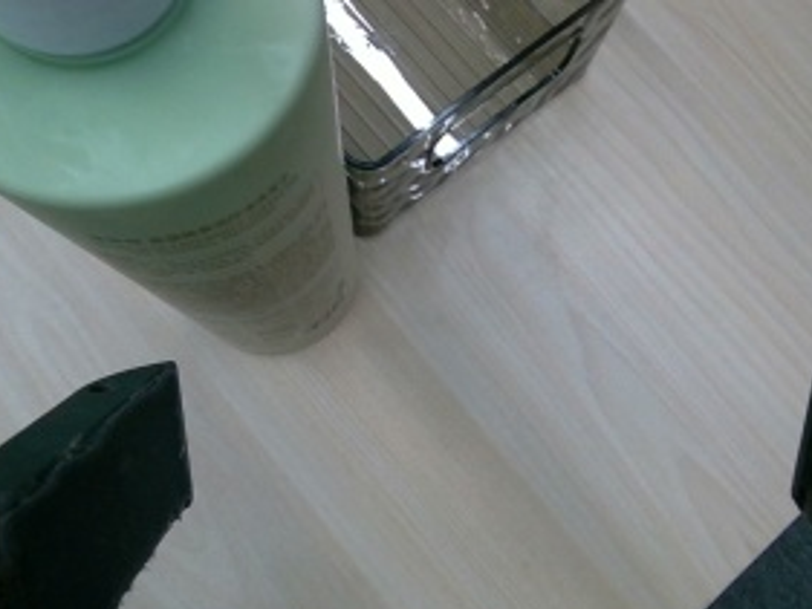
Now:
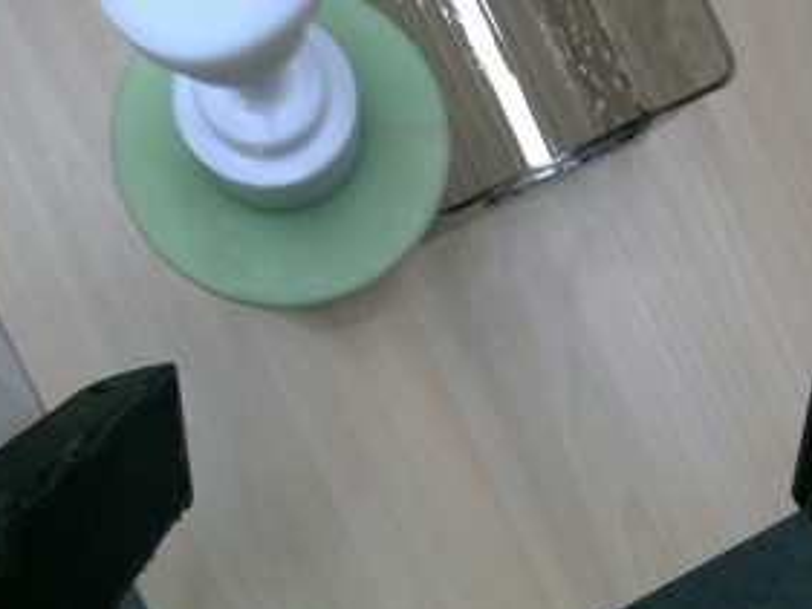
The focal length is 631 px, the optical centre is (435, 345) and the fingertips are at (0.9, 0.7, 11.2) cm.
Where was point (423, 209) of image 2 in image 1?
[299, 42]
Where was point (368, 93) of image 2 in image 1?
out of view
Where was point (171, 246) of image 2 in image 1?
out of view
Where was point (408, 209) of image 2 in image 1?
[278, 42]
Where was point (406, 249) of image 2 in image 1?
[293, 92]
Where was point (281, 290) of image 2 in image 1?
[135, 177]
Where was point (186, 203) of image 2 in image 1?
out of view
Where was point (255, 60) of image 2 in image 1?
out of view
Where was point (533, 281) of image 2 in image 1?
[507, 248]
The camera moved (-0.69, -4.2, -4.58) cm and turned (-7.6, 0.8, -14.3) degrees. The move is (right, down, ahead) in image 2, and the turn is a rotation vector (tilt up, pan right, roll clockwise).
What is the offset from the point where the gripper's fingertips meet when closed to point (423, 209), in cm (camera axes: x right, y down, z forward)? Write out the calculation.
Match in image 1: (299, 42)
Lens distortion: small
With the camera's turn undone = (299, 42) rotated by (7.6, -0.8, 14.3) degrees = (375, -97)
Shift in y = -97 − 209 = -306 px
Pixels from centre = -97 − 345 = -442 px
Depth = (focal length × move down − pixels from centre × move ahead) ÷ shift = (631 × (-4.2) − (-442) × (-4.58)) ÷ (-306) = (-2650.2 − 2024.36) ÷ (-306) = -4674.56 ÷ (-306) = 15.3 cm
Right of the camera = (x − centre x) × depth ÷ focal length = (423 − 435) × 15.3 ÷ 631 = -0.3 cm
Down from the camera = (y − centre y) × depth ÷ focal length = (209 − 345) × 15.3 ÷ 631 = -3.3 cm
Offset = (right, down, depth) − fingertips = (-0.3, -3.3, 15.3) − (0.9, 0.7, 11.2) = (-1.2, -4.0, 4.1) cm
Between the fingers? no
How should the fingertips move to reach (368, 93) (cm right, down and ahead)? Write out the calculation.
Match in image 1: out of view, so can't triangulate
Depth by eye ≈ 14.7 cm
Right of the camera = (x − centre x) × depth ÷ focal length = (368 − 435) × 14.7 ÷ 631 = -1.6 cm
Down from the camera = (y − centre y) × depth ÷ focal length = (93 − 345) × 14.7 ÷ 631 = -5.9 cm
Offset = (right, down, depth) − fingertips = (-1.6, -5.9, 14.7) − (0.9, 0.7, 11.2) = (-2.5, -6.6, 3.5) cm
Between the fingers? no
